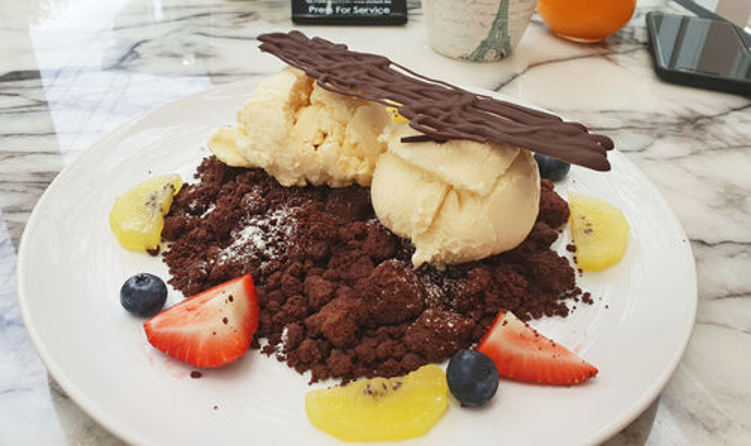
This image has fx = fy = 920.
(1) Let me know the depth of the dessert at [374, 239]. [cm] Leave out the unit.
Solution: 33.8
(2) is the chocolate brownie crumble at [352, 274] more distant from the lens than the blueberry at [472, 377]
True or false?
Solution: True
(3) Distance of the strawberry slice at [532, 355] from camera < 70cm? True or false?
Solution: True
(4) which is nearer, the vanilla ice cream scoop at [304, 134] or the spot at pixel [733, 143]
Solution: vanilla ice cream scoop at [304, 134]
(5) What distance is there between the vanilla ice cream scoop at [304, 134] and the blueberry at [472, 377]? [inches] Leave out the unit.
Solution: 4.9
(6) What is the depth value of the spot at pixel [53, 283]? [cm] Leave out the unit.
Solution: 31.9
